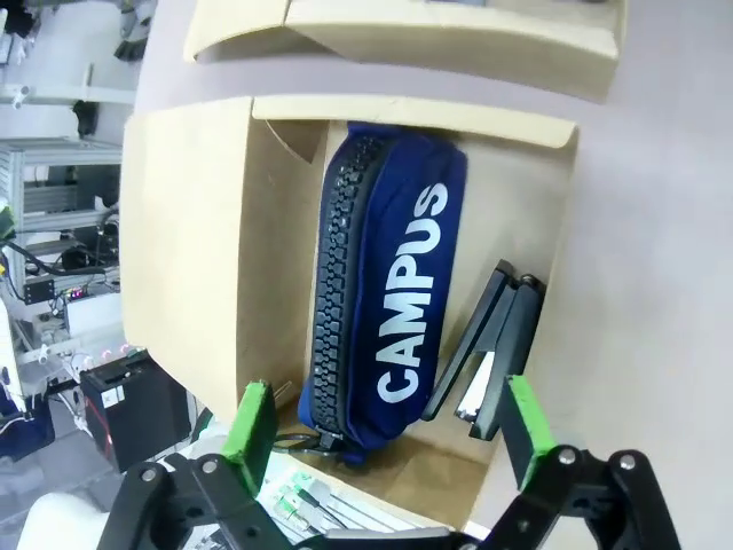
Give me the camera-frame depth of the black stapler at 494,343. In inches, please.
The camera is 9.6 inches from the black stapler at 494,343.
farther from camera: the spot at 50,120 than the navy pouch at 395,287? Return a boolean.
True
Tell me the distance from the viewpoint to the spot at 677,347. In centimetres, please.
Looks like 21.3 centimetres.
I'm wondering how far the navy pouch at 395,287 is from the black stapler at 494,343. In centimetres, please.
Roughly 7.2 centimetres in a straight line.
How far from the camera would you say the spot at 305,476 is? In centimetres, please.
About 54.0 centimetres.
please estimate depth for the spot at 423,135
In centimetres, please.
Roughly 21.6 centimetres from the viewpoint.
